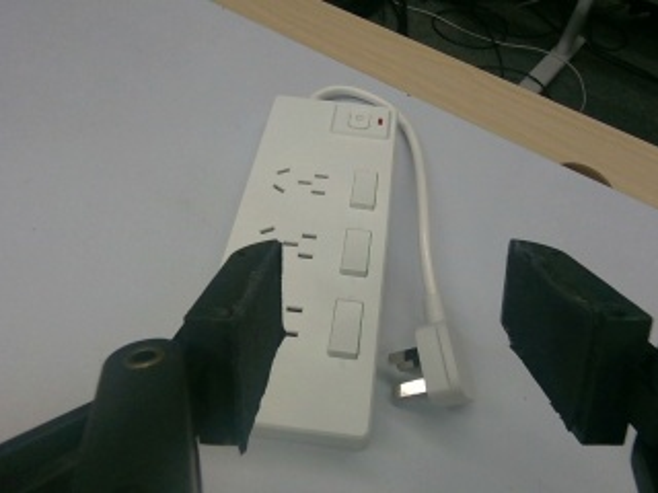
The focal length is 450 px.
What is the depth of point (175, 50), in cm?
37.0
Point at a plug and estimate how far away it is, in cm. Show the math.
Location: (430, 362)
Endpoints: (417, 331), (435, 403)
Apparent size = √((435 − 417)² + (403 − 331)²) = 74 px
Real size ≈ 3.3 cm
Distance = focal length × real size ÷ apparent size = 450 × 3.3 ÷ 74 = 20.1 cm
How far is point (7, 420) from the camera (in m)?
0.208
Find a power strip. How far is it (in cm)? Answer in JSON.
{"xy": [315, 200], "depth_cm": 25.9}
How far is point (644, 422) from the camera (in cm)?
6.7
